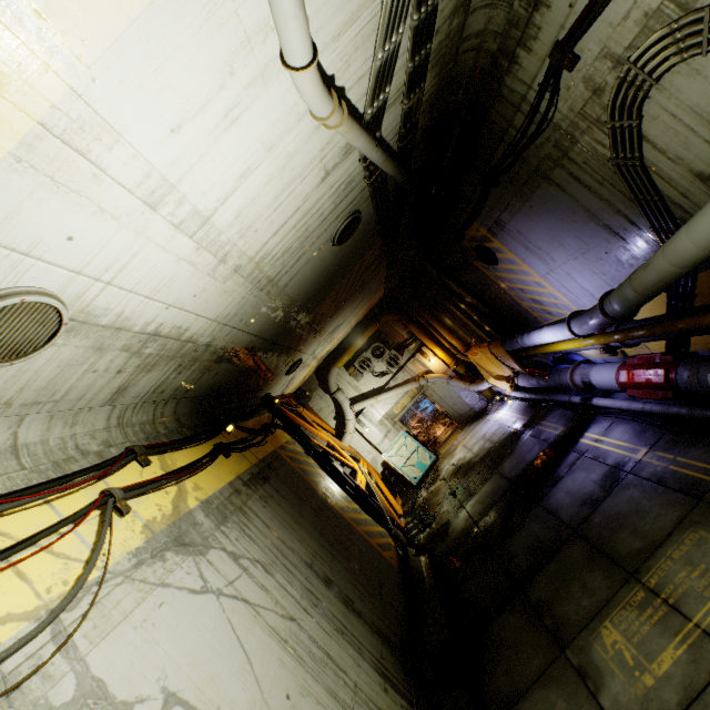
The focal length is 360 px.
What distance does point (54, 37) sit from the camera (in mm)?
1870

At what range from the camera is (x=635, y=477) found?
650 cm

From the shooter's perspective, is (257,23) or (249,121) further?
(249,121)

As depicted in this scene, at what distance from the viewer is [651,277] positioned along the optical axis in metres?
5.04

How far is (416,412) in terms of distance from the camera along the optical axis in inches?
1113

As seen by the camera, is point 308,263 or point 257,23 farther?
point 308,263

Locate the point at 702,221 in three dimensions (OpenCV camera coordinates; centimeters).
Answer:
(388, -149, 396)

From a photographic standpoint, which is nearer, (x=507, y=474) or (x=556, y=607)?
(x=556, y=607)

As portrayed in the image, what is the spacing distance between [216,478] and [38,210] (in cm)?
502

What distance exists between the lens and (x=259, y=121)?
336 cm

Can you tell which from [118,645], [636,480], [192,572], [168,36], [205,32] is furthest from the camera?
[636,480]

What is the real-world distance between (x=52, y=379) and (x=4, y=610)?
203cm

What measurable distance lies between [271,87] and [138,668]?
5221 mm

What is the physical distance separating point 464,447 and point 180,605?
507 inches

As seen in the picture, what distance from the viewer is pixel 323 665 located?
465 cm

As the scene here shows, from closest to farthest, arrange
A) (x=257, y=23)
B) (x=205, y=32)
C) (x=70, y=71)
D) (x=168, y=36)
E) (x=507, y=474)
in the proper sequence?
1. (x=70, y=71)
2. (x=168, y=36)
3. (x=205, y=32)
4. (x=257, y=23)
5. (x=507, y=474)

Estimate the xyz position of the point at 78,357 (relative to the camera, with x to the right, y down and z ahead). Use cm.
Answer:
(-294, 3, 377)

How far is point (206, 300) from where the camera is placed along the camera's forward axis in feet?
16.2

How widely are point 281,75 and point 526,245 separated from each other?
7.43 m

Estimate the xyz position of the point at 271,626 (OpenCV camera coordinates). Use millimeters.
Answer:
(-1066, 3453, 4520)

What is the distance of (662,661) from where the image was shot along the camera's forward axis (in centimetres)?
416

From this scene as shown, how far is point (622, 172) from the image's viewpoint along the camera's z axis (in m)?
5.44

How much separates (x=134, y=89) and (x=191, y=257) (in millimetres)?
1855
